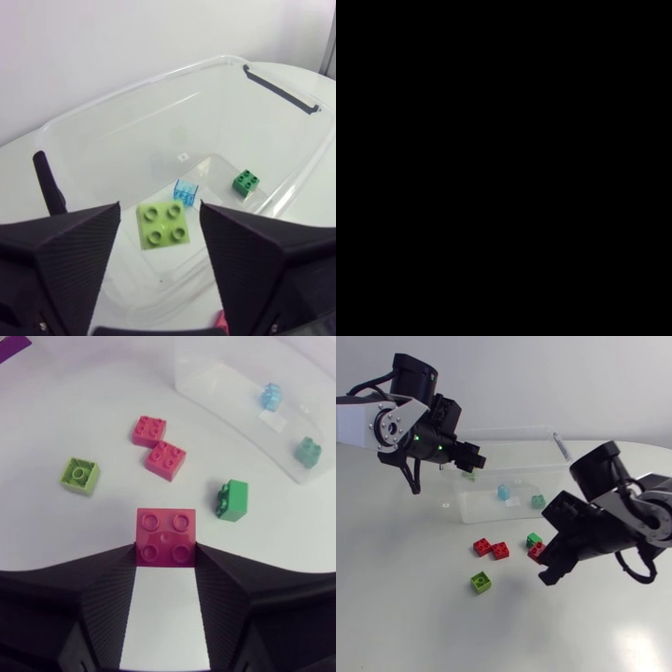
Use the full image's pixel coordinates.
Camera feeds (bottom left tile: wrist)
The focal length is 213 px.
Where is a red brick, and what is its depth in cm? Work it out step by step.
Pixel: (166, 535)
Edge pixels: (135, 537), (195, 537)
Size in the image = 195 - 135 = 60 px
True size ≈ 3.0 cm
Depth = focal length × true size / size in the image = 213 × 3.0 / 60 = 10.7 cm
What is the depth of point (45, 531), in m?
0.20
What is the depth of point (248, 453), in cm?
24.9
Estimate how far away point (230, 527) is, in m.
0.21
